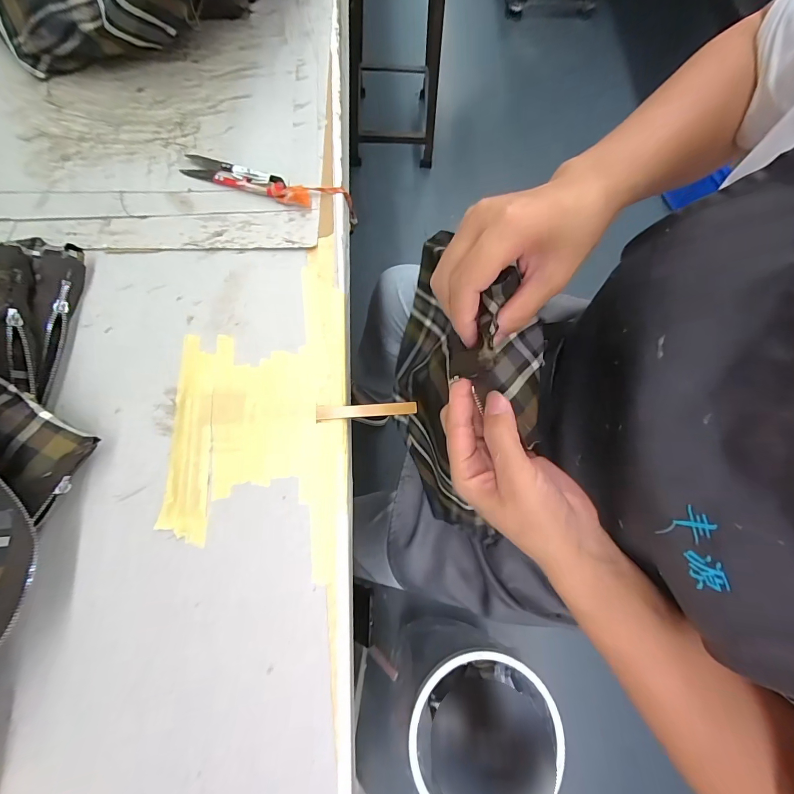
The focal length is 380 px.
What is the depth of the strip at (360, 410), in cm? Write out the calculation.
Endpoints: (315, 414), (417, 408)
Actual size ≈ 8.1 cm
Size in the image = √((417 - 315)² + (414 - 408)²) = 102 px
Depth = focal length × actual size / size in the image = 380 × 8.1 / 102 = 30.2 cm
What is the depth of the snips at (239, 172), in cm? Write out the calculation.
Endpoints: (185, 158), (285, 183)
Actual size ≈ 9.7 cm
Size in the image = √((285 - 185)² + (183 - 158)²) = 103 px
Depth = focal length × actual size / size in the image = 380 × 9.7 / 103 = 35.8 cm
